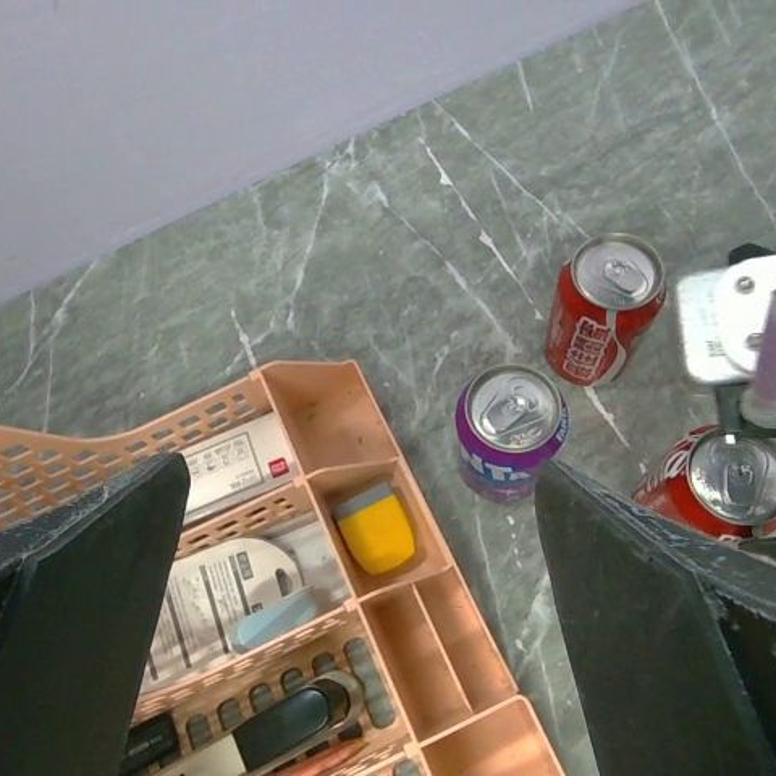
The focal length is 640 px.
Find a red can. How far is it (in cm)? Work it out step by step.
Location: (610, 298)
Opposite edges: (558, 280), (641, 333)
Size in the image = √((641 − 558)² + (333 − 280)²) = 98 px
Actual size ≈ 6.0 cm
Depth = focal length × actual size ÷ size in the image = 640 × 6.0 ÷ 98 = 39.2 cm
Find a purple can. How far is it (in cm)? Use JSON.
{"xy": [513, 413], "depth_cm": 35.9}
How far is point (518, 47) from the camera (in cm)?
59.7
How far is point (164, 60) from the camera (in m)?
0.46
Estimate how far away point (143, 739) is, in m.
0.42
